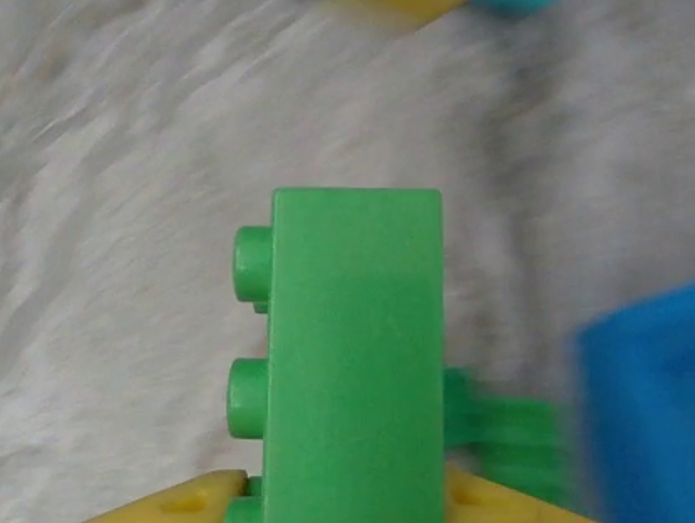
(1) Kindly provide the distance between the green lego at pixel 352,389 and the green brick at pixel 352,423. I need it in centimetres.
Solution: 0.4 centimetres
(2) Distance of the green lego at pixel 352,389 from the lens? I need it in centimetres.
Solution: 7.1 centimetres
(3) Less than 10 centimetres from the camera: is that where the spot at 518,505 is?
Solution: Yes
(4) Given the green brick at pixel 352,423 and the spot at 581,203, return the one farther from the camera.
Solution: The spot at 581,203
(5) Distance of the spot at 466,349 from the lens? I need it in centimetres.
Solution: 31.2 centimetres
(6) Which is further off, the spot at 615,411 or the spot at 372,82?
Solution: The spot at 372,82
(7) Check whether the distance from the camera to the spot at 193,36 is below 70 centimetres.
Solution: Yes
